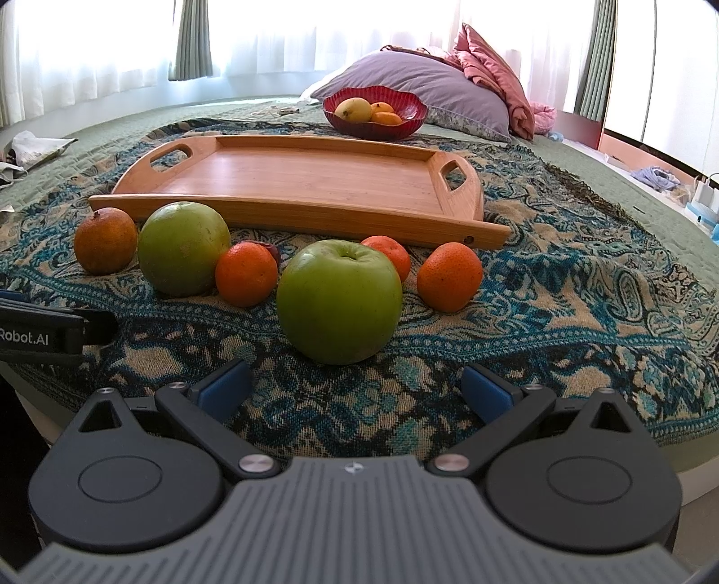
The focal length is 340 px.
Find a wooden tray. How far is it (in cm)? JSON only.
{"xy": [340, 187], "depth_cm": 31.6}
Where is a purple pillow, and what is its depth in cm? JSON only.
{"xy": [468, 108], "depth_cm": 84.7}
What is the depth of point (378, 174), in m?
0.360
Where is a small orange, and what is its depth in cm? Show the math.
Pixel: (450, 276)
Edges: (427, 305), (472, 250)
Span in the image = sqrt((472 - 427)^2 + (305 - 250)^2) = 71 px
True span: about 3.9 cm
Depth = focal length * true span / span in the image = 340 * 3.9 / 71 = 18.7 cm
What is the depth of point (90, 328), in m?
0.127
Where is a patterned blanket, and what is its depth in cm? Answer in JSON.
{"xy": [583, 305], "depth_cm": 19.0}
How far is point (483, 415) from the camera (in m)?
0.107
